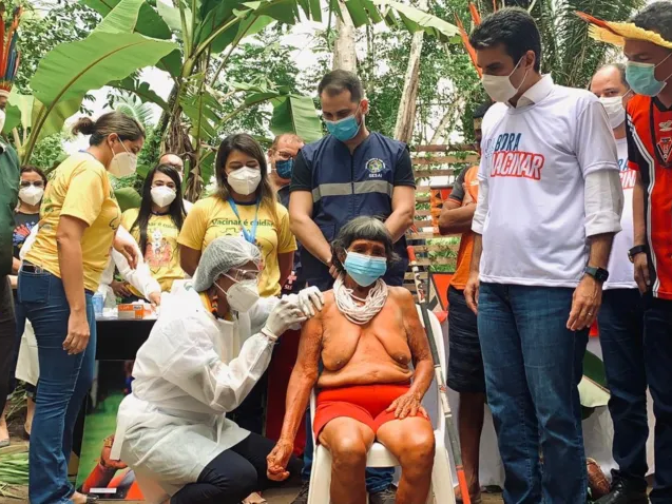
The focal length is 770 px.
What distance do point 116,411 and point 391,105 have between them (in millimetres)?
10267

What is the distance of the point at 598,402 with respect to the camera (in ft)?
14.6

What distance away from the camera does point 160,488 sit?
3348mm

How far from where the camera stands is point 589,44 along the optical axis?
11.9 meters

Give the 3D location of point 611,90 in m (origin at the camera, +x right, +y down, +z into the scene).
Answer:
(1.44, -0.84, 4.00)

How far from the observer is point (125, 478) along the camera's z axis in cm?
444

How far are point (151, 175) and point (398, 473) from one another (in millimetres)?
2723

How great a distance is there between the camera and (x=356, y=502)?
3.07 meters

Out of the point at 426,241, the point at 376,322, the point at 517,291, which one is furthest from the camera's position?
the point at 426,241

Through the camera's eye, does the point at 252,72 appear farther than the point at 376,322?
Yes

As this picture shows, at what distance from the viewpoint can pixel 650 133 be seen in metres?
3.14

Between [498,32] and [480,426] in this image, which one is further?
[480,426]

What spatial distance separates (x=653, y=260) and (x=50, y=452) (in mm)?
2923

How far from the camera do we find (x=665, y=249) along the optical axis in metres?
3.11

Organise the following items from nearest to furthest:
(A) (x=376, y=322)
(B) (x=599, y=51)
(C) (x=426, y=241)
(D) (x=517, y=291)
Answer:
(D) (x=517, y=291)
(A) (x=376, y=322)
(C) (x=426, y=241)
(B) (x=599, y=51)

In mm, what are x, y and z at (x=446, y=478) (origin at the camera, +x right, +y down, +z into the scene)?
(441, 901, 3070)

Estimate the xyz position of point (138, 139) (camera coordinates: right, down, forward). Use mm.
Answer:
(-1057, -602, 4177)

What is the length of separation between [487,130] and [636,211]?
742 millimetres

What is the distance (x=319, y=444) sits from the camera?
10.3 ft

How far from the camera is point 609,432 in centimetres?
450

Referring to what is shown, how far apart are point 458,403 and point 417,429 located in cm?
143

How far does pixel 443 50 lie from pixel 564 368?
11676 millimetres

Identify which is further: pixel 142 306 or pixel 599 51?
pixel 599 51
